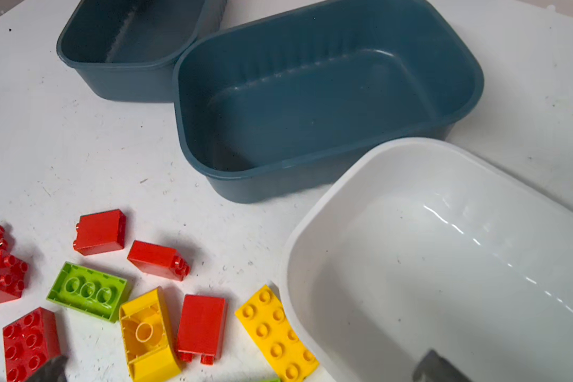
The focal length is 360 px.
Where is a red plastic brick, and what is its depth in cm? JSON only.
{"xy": [203, 312], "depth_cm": 26.8}
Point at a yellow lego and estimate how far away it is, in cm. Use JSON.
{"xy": [154, 365], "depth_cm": 25.0}
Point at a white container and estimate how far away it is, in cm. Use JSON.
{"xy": [433, 257], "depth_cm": 27.2}
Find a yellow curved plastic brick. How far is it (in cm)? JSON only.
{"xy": [260, 314], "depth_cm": 26.6}
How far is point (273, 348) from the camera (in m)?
0.252
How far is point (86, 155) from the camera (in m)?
0.388
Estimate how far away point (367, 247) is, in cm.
28.4
